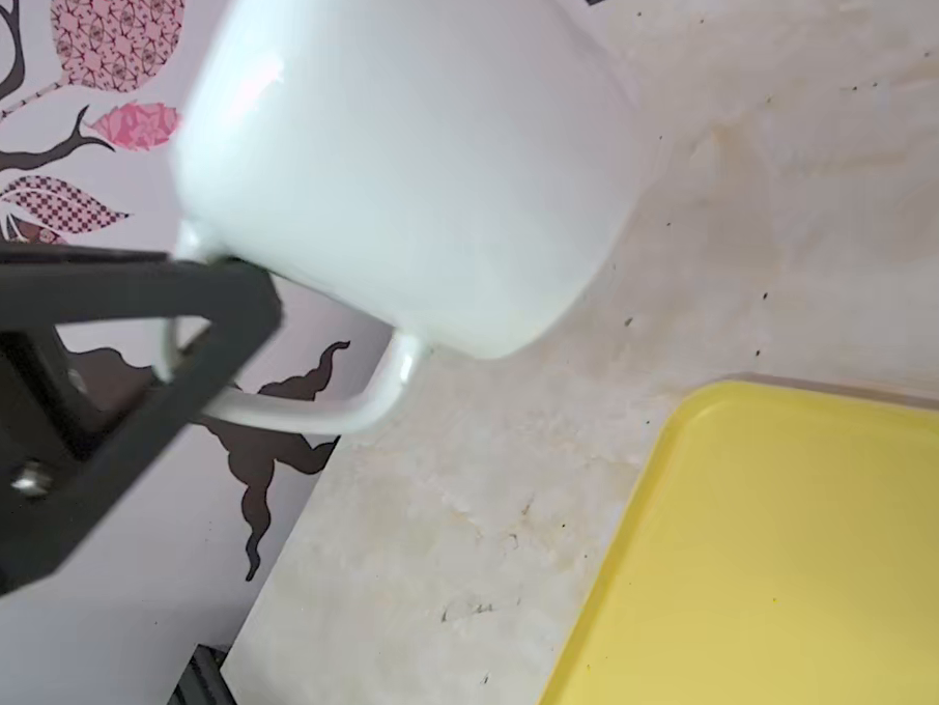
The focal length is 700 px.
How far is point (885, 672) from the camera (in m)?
0.267
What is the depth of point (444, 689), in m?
0.435
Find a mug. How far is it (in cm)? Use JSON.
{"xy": [407, 116], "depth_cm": 13.5}
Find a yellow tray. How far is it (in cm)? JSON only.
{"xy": [784, 652], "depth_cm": 29.6}
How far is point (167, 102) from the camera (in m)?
0.613
